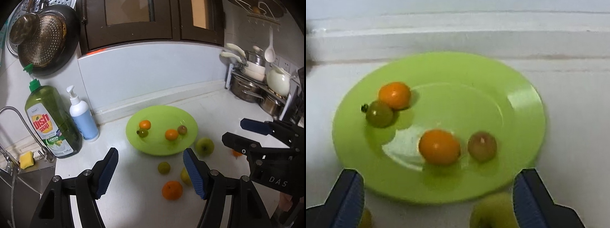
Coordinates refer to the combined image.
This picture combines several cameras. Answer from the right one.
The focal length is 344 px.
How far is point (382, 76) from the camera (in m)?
0.407
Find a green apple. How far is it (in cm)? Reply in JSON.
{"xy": [493, 225], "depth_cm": 22.4}
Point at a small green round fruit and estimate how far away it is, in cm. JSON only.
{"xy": [379, 114], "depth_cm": 34.6}
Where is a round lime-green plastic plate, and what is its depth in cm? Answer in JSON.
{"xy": [523, 99], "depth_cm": 35.8}
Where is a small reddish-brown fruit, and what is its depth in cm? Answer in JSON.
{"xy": [482, 147], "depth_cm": 29.9}
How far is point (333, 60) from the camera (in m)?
0.471
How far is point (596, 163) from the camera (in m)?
0.302
